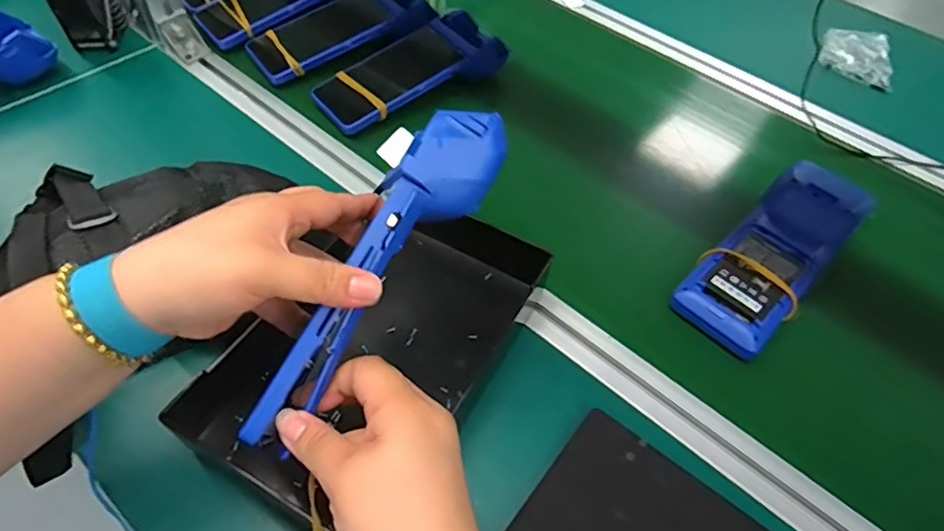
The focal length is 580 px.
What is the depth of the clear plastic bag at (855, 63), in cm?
74.9
